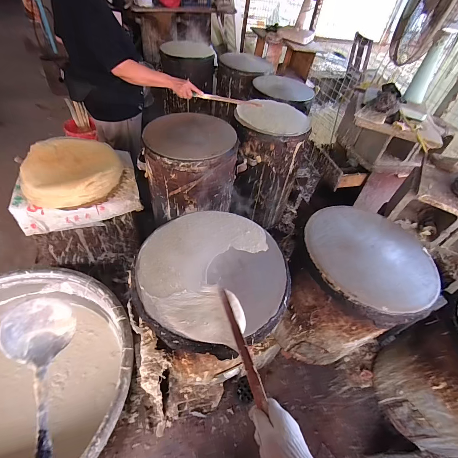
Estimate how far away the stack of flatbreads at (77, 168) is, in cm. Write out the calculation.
Endpoints: (19, 174), (122, 174)
Physical span ~ 43.4 cm
Span in the image = 122 - 19 = 103 px
Focal length ~ 260 px
Distance from the camera = focal length * physical span / span in the image = 260 * 43.4 / 103 = 109.6 cm
